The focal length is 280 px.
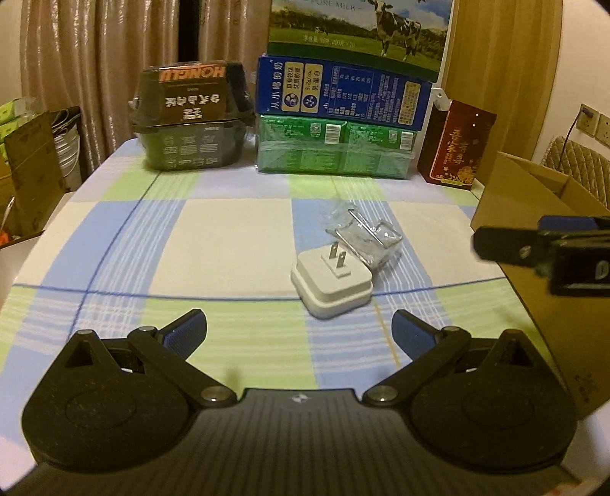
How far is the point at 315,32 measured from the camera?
313 millimetres

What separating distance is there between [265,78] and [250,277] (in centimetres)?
27.8

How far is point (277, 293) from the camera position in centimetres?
25.6

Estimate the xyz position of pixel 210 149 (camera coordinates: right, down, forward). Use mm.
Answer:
(-139, -145, 411)

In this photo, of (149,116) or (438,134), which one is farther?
(438,134)

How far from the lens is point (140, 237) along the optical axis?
0.293 metres

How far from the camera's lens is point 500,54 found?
49.5 cm

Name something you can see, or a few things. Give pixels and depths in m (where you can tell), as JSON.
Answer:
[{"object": "brown cardboard box", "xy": [533, 213], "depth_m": 0.247}, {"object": "dark basket", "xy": [191, 118], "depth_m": 0.361}, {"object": "checked tablecloth", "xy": [229, 244], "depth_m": 0.301}, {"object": "wire clip", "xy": [368, 238]}, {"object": "white plug adapter", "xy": [330, 286], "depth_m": 0.231}, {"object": "red box", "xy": [455, 146], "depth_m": 0.425}]

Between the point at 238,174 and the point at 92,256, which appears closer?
the point at 92,256

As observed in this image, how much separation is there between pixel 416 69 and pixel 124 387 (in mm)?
479

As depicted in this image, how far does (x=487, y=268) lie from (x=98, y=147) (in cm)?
161.5

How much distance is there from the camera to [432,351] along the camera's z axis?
0.078 meters

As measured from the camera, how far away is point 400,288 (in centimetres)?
27.4

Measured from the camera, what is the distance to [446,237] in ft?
1.160

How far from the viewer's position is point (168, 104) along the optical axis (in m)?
0.341

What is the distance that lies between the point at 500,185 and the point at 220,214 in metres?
0.371

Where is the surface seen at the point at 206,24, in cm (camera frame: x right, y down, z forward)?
(-42.7, -99.1, 95.8)

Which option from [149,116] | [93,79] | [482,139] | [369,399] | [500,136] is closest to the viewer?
[369,399]
